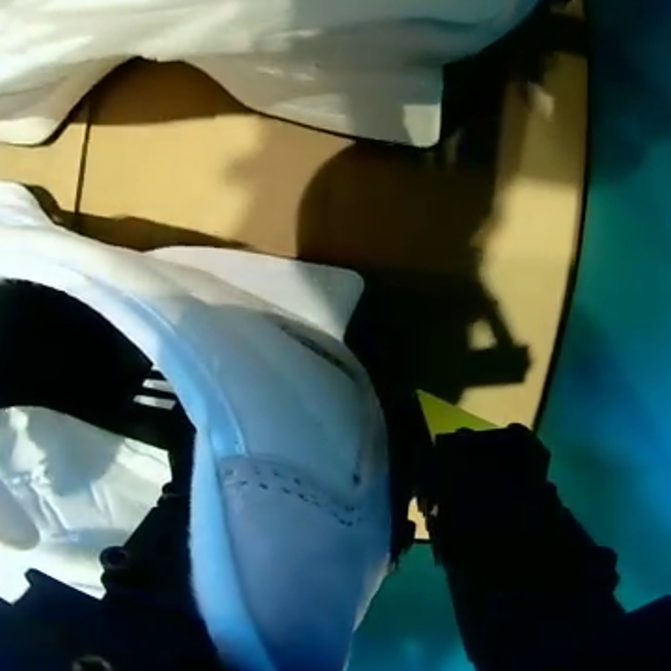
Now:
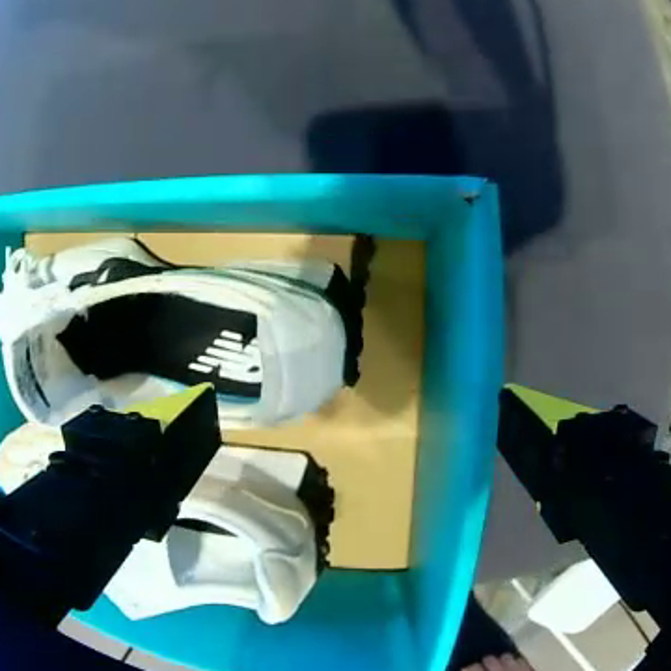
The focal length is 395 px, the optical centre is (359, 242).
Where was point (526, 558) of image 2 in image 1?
hidden
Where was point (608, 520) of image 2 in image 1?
on the gripper
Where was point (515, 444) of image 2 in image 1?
on the gripper
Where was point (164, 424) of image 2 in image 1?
on the gripper
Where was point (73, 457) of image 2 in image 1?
on the gripper
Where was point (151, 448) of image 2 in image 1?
on the gripper
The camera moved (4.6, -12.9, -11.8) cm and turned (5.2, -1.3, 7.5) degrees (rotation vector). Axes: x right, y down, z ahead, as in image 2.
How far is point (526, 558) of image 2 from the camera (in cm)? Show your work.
Match in image 1: hidden, so can't triangulate
Depth: about 25.1 cm
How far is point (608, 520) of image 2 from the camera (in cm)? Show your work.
Match in image 1: it moves with the camera, so can't triangulate
Depth: about 4.4 cm
